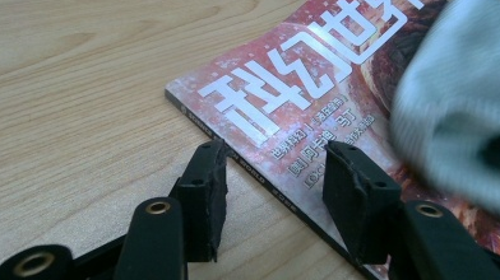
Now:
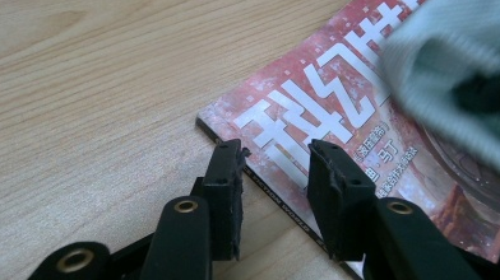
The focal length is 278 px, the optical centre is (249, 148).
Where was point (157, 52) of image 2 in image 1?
[157, 64]
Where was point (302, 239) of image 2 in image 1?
[297, 227]
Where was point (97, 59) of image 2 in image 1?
[102, 70]
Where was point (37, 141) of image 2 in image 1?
[41, 137]
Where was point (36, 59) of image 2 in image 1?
[47, 70]
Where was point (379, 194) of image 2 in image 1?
hidden
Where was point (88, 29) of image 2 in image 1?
[96, 47]
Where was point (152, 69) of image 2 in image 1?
[152, 78]
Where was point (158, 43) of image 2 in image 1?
[159, 57]
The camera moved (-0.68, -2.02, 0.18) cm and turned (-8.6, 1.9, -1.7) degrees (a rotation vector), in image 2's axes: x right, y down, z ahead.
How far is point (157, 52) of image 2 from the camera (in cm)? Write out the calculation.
In image 1: (157, 64)
Lens distortion: small
Corrected for the turn = (157, 64) rotated by (8.6, -1.9, 1.7) degrees = (144, 11)
Disparity in y = 11 − 52 = -41 px
Pixels from centre = 11 − 148 = -137 px
Depth = (focal length × move down − pixels from centre × move ahead) / disparity = (278 × (-2.02) − (-137) × 0.18) / (-41) = (-561.56 − (-24.66)) / (-41) = -536.9 / (-41) = 13.1 cm
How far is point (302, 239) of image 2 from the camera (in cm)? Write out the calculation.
In image 1: (297, 227)
Lens distortion: small
Corrected for the turn = (297, 227) rotated by (8.6, -1.9, 1.7) degrees = (285, 184)
Disparity in y = 184 − 239 = -55 px
Pixels from centre = 184 − 148 = 36 px
Depth = (focal length × move down − pixels from centre × move ahead) / disparity = (278 × (-2.02) − 36 × 0.18) / (-55) = (-561.56 − 6.48) / (-55) = -568.04 / (-55) = 10.3 cm
